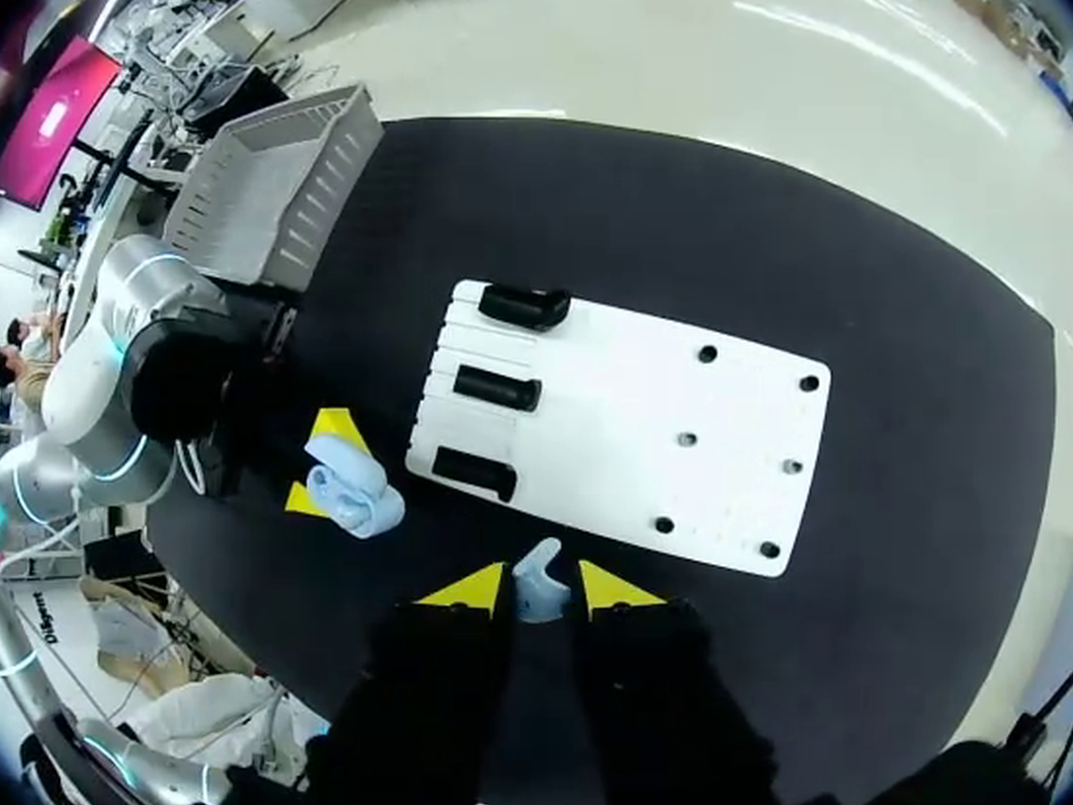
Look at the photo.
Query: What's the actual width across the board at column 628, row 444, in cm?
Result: 15.8 cm
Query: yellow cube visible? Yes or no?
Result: no
